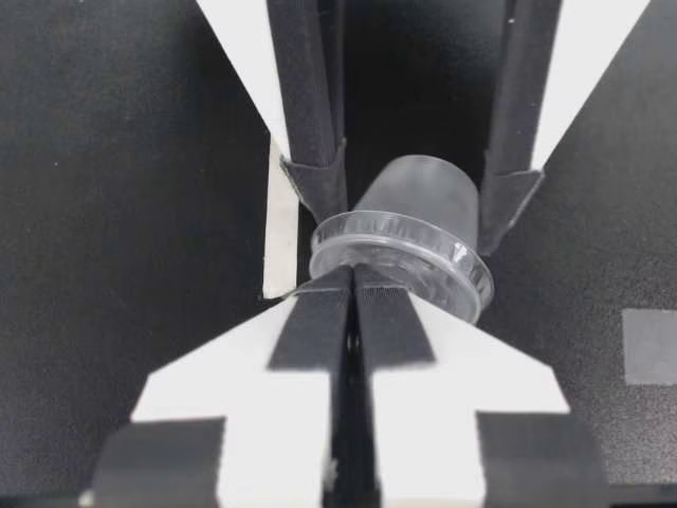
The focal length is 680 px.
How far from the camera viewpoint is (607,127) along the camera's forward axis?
19.6 cm

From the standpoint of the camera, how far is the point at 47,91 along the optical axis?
0.187 meters

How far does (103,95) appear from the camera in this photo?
188 millimetres

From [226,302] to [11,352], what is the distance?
0.057 meters

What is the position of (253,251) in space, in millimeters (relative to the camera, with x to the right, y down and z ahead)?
(-29, 0, 183)

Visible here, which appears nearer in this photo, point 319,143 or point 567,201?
point 319,143

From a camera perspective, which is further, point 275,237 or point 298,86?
point 275,237

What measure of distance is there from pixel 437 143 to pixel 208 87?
66 millimetres

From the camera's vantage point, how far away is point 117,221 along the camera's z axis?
0.182m

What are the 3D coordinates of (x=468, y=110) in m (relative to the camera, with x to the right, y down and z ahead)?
(0.031, -0.040, 0.194)

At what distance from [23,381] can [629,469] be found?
0.528 feet

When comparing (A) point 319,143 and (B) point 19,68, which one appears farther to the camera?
(B) point 19,68

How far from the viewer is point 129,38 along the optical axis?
0.191 meters

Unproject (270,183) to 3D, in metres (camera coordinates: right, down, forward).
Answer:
(-0.025, -0.018, 0.187)

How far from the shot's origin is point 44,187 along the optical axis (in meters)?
0.183

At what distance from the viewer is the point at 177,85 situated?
0.190 meters

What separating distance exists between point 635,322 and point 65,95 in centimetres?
17.0

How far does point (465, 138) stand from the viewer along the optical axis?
192 mm

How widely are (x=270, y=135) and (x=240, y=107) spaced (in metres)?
0.012

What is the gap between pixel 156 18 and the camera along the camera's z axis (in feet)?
0.632

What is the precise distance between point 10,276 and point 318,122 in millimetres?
101
